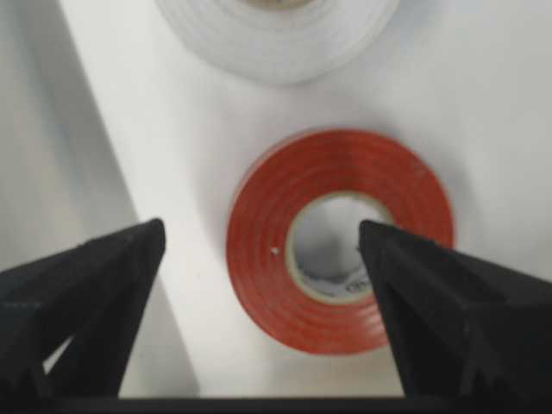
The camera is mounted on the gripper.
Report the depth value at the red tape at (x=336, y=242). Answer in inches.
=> 7
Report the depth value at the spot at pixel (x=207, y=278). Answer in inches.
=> 8
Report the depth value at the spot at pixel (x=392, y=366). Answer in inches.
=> 8
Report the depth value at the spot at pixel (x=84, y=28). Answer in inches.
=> 7
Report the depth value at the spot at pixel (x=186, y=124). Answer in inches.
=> 7
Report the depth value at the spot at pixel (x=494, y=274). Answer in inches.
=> 4
